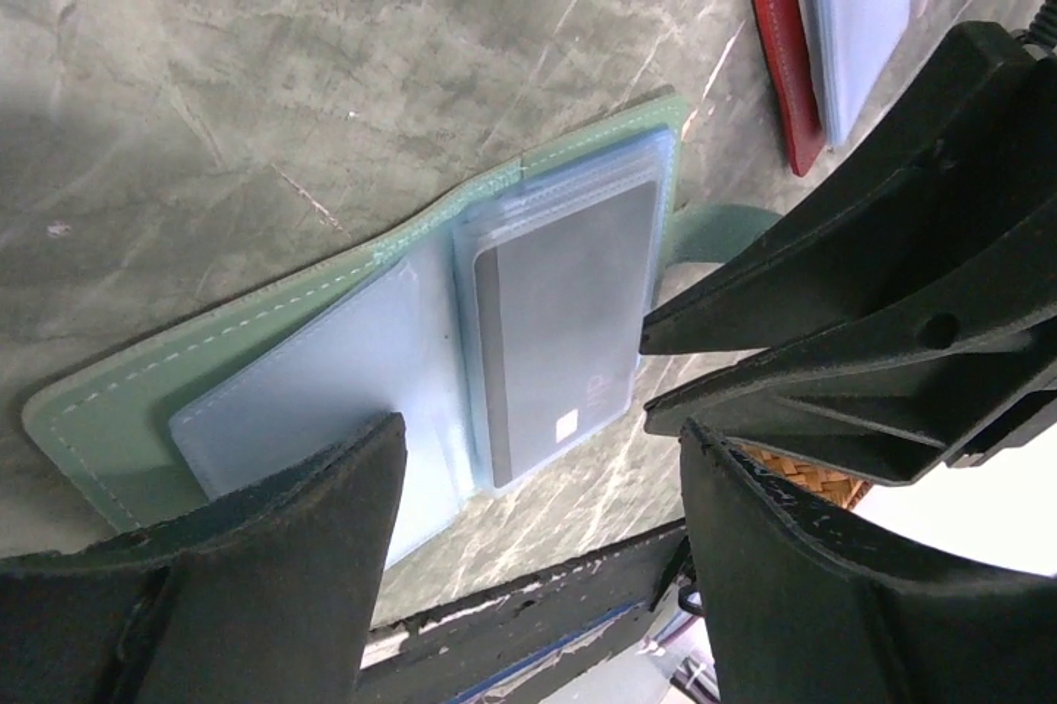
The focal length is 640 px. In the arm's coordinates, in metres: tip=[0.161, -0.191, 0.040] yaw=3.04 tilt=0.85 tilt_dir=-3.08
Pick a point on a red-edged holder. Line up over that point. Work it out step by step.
Red-edged holder: pixel (787, 75)
Where the gripper would land: (479, 386)
Offset right in the picture ≈ 0.138 m
Offset up in the picture ≈ 0.040 m
Picture right, in the arm's axes = (cos(yaw), sin(yaw)) = (cos(3.04), sin(3.04)) = (-0.995, 0.101)
Picture up, in the arm's axes = (-sin(yaw), cos(yaw)) = (-0.101, -0.995)
Move = offset right * picture right + offset up * picture up = 0.138 * (-0.995, 0.101) + 0.040 * (-0.101, -0.995) = (-0.141, -0.026) m
Target = tip + move = (0.161, -0.191) + (-0.141, -0.026) = (0.020, -0.217) m
Length of the move = sqrt((-0.141)^2 + (-0.026)^2) = 0.143 m
Lined up before moving (within 0.02 m)? 0.143 >= 0.02, so no
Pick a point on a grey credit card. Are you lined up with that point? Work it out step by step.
Grey credit card: pixel (561, 333)
Where the gripper would land: (479, 386)
Offset right in the picture ≈ 0.026 m
Offset up in the picture ≈ 0.004 m
Picture right, in the arm's axes = (cos(yaw), sin(yaw)) = (cos(3.04), sin(3.04)) = (-0.995, 0.101)
Picture up, in the arm's axes = (-sin(yaw), cos(yaw)) = (-0.101, -0.995)
Move = offset right * picture right + offset up * picture up = 0.026 * (-0.995, 0.101) + 0.004 * (-0.101, -0.995) = (-0.026, -0.001) m
Target = tip + move = (0.161, -0.191) + (-0.026, -0.001) = (0.135, -0.192) m
Length of the move = sqrt((-0.026)^2 + (-0.001)^2) = 0.026 m
Lined up (within 0.02 m)? 0.026 >= 0.02, so no
